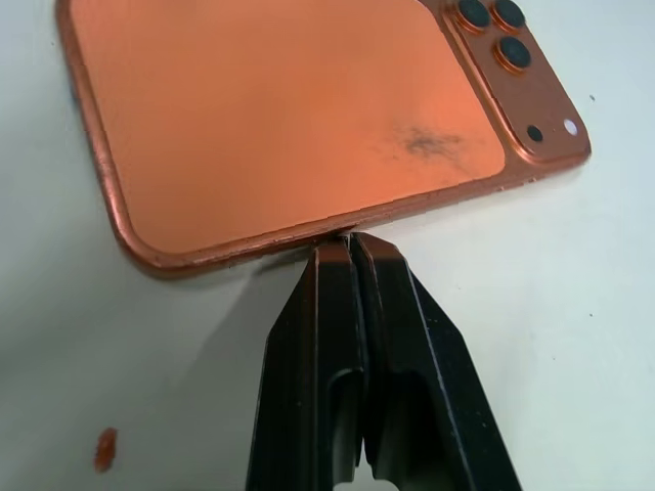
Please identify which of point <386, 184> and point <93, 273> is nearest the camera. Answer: Point <93, 273>
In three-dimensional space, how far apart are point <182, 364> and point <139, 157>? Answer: About 45mm
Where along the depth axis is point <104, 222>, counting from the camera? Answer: About 84mm
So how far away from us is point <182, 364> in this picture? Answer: About 84mm
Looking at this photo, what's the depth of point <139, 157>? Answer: About 85mm
